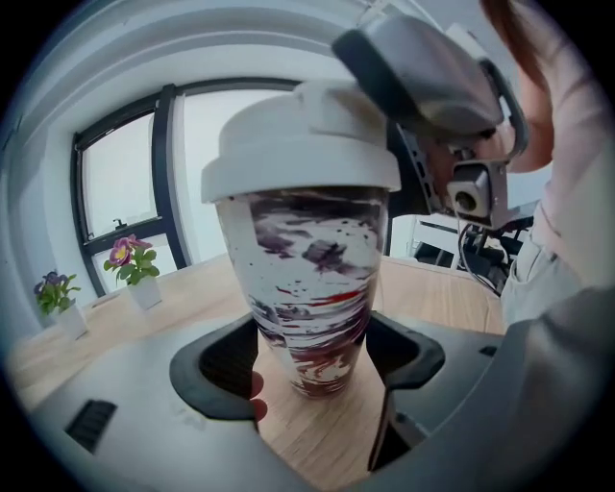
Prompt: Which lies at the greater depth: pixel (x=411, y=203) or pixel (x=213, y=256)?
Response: pixel (x=213, y=256)

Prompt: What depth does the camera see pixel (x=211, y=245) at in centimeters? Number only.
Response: 85.1

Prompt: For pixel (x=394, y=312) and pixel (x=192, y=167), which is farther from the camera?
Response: pixel (x=192, y=167)

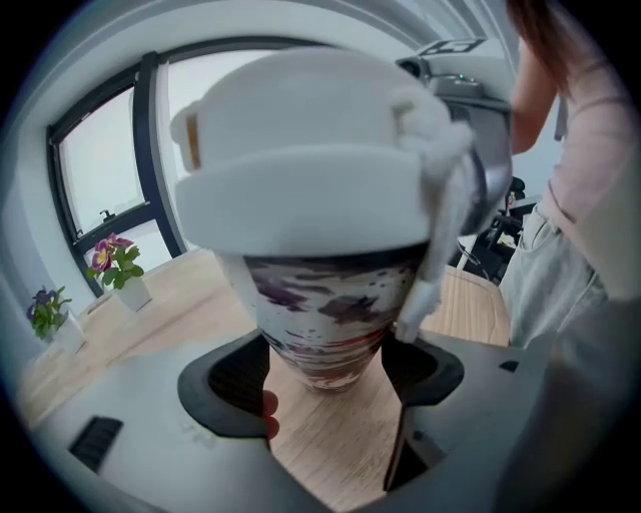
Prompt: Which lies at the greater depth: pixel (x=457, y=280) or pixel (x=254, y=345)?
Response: pixel (x=457, y=280)

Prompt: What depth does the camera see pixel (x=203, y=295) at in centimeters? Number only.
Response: 22.7

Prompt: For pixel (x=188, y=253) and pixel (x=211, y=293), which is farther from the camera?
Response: pixel (x=188, y=253)

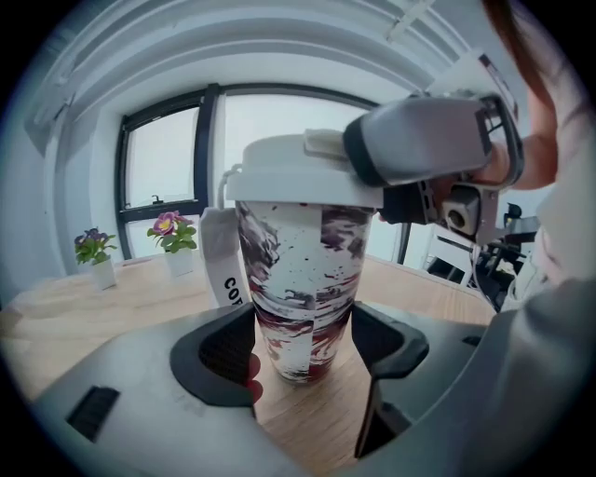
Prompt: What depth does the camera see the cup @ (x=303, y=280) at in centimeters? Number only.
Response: 6.9

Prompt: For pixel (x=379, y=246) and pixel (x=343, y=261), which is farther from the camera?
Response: pixel (x=379, y=246)

